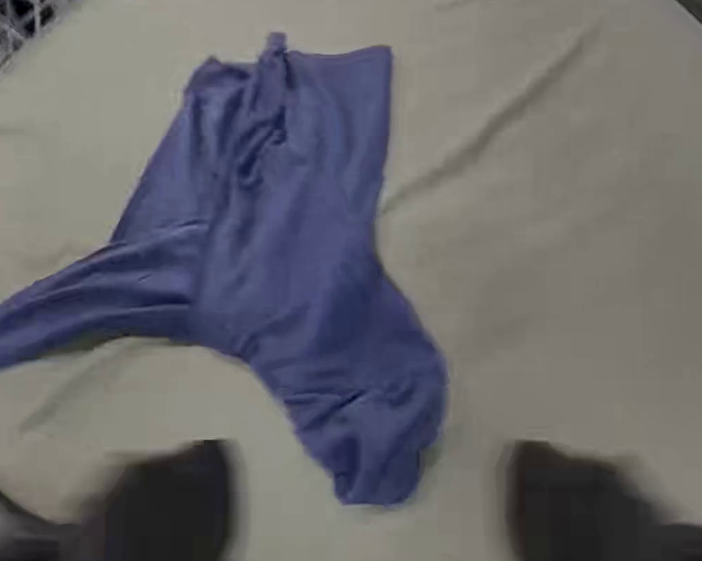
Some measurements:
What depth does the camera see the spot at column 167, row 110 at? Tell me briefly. The spot at column 167, row 110 sits about 46.3 cm away.
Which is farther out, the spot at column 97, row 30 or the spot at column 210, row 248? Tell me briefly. My answer is the spot at column 97, row 30.
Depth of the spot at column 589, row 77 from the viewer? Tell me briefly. Roughly 41.0 cm.
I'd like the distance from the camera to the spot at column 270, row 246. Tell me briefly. Roughly 33.1 cm from the viewpoint.
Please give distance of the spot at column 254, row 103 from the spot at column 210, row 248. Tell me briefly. About 19.8 cm, straight-line.
